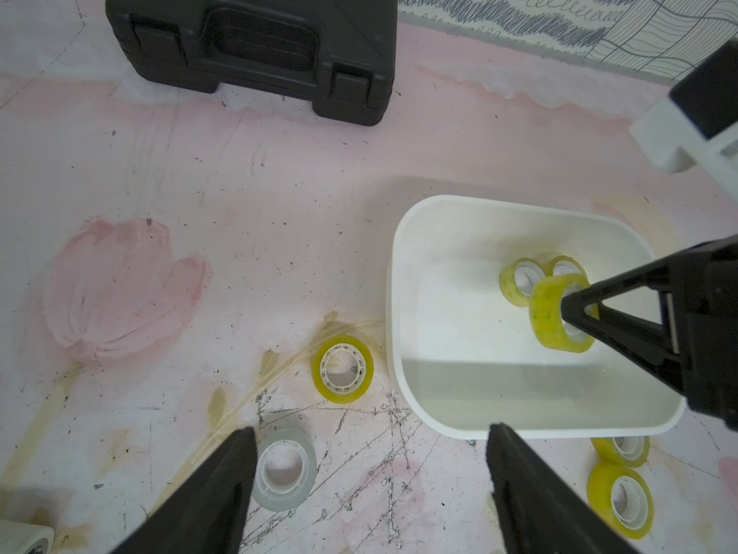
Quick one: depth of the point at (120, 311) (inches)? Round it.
9 in.
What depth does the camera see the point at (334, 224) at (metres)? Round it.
0.29 m.
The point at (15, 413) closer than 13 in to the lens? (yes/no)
Yes.
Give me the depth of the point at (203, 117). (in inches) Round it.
11 in.
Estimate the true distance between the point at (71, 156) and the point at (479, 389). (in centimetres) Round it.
39 cm.
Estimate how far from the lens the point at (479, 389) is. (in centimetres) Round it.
27 cm.
